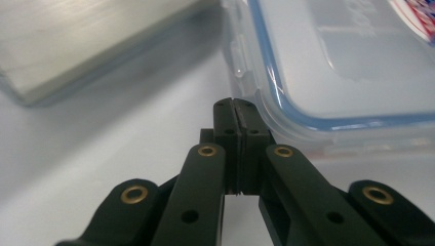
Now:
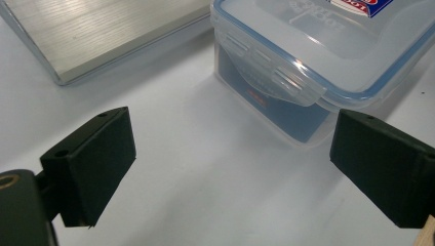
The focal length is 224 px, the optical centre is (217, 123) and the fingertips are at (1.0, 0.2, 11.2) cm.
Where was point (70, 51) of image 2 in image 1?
[35, 54]
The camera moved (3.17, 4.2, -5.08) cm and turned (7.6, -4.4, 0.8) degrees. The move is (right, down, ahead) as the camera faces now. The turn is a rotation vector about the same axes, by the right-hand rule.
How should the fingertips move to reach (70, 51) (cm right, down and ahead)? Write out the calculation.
Same point in image 1: (35, 54)
Lens distortion: small
Without the rotation = (35, 54) rotated by (-7.6, 4.4, -0.8) degrees = (66, 90)
Disparity in y = 90 - 51 = 39 px
Pixels from centre = 90 - 123 = -33 px
Depth = (focal length * move down - pixels from centre * move ahead) / disparity = (224 * 4.2 - (-33) * (-5.08)) / 39 = (940.8 - 167.64) / 39 = 773.16 / 39 = 19.8 cm
Right of the camera: about -13.2 cm
Down from the camera: about -6.4 cm
Offset = (right, down, depth) - fingertips = (-13.2, -6.4, 19.8) - (1.0, 0.2, 11.2) = (-14.2, -6.6, 8.6) cm
Between the fingers? no
